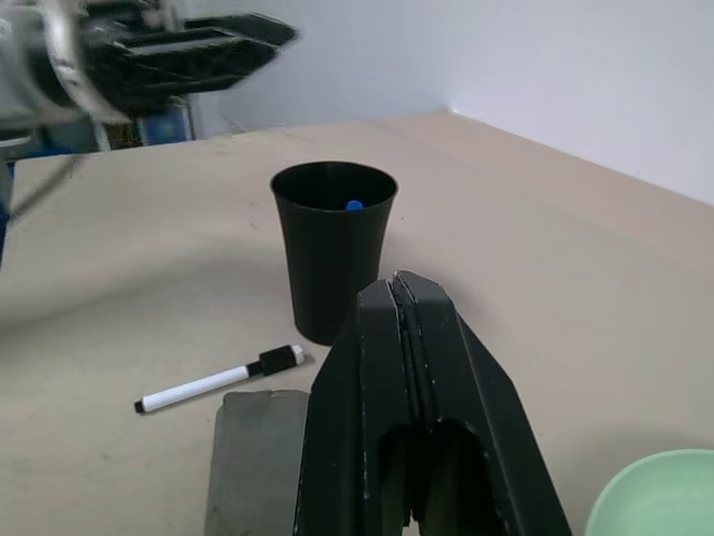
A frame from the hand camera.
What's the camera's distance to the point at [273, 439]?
8.8 in.

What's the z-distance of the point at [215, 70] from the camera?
7.8 in.

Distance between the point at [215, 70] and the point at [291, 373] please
7.3 in.

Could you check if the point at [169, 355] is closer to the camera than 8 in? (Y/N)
N.

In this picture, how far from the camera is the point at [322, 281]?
11.0 in.

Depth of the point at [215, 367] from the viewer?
11.6 in.

